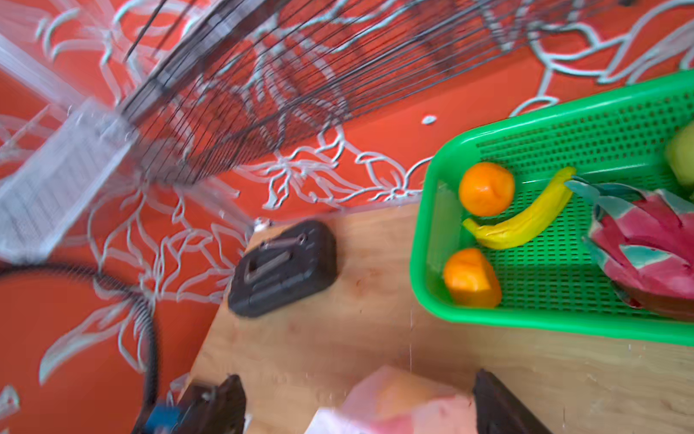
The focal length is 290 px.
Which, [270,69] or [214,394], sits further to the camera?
[270,69]

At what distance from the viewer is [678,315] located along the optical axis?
23.8 centimetres

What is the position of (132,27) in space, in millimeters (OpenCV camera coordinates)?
(-322, -266, 457)

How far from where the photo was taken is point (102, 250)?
0.636m

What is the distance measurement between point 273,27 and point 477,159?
0.338 m

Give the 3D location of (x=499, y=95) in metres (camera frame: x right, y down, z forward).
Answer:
(0.207, -0.153, 0.384)

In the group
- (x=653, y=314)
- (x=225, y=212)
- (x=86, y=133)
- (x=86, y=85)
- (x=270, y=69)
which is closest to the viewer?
(x=653, y=314)

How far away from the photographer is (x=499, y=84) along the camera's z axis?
14.64 inches

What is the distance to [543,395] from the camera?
29.7 cm

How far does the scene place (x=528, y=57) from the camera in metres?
0.338

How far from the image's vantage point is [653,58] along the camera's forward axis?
0.301 m

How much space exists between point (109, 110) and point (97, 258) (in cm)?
28.9

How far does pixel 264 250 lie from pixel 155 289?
0.294 m

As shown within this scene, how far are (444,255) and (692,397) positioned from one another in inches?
9.92

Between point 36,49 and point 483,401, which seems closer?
point 483,401

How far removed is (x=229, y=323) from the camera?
2.279ft

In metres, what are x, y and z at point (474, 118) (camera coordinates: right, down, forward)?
(0.189, -0.136, 0.420)

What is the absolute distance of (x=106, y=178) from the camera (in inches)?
21.70

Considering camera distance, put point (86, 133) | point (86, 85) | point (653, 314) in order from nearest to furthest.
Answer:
point (653, 314)
point (86, 133)
point (86, 85)

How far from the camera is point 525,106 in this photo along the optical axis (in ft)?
1.260

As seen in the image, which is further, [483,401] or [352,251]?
[352,251]

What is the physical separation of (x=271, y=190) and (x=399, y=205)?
1.072ft

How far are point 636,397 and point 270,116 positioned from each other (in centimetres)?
59.0
